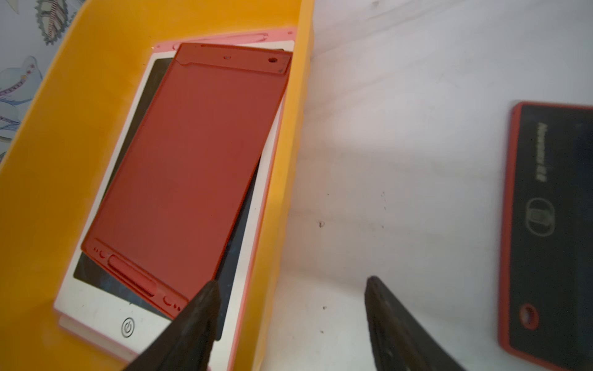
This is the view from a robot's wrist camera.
Q: The gripper should point straight at the red writing tablet at (189, 167). How far must it move in each in-plane direction? Report lengths in centimeters. Answer in JSON. Use signs: + is right and down.
A: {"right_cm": -8.7, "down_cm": -1.6}
Q: What's the range from the camera to the yellow-orange storage box at (64, 129)? Report lengths in centimeters. Answer in JSON.
A: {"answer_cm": 18.5}
Q: How far should I advance the hand so its fingertips are level with the red writing tablet at (189, 167)? Report lengths in centimeters. Answer in JSON.
A: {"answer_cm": 9.9}
Q: What lateral offset do the fingertips have to make up to be aligned with the yellow-orange storage box at (64, 129)? Report lengths in centimeters. Answer in JSON. Positive means right.
A: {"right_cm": -20.4}
